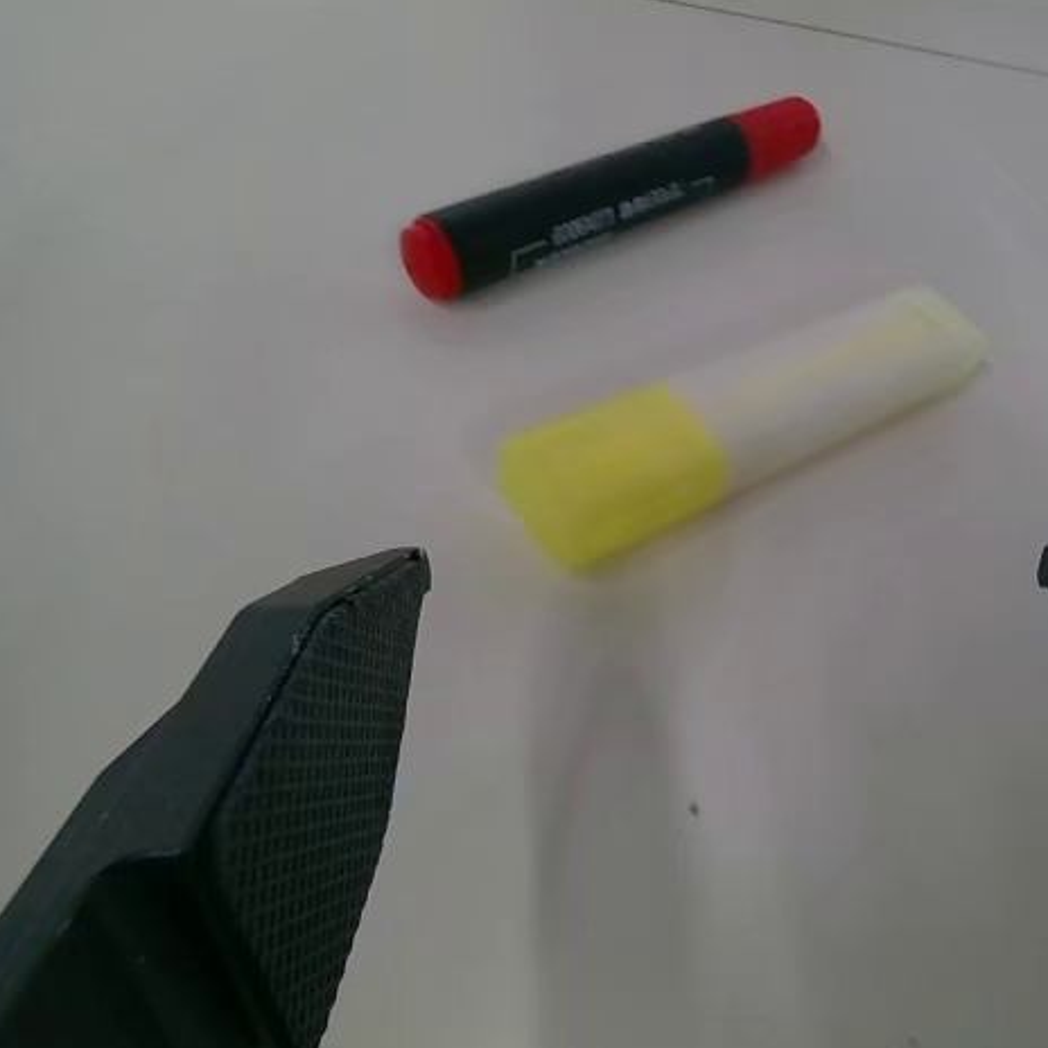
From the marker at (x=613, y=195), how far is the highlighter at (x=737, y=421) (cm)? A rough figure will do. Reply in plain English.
The distance of the marker at (x=613, y=195) from the highlighter at (x=737, y=421) is about 7 centimeters.
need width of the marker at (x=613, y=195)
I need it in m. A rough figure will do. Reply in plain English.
For the marker at (x=613, y=195), the width is 0.02 meters.
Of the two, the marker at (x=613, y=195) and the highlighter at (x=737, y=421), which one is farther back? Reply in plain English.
Of the marker at (x=613, y=195) and the highlighter at (x=737, y=421), the one sitting further away is the marker.
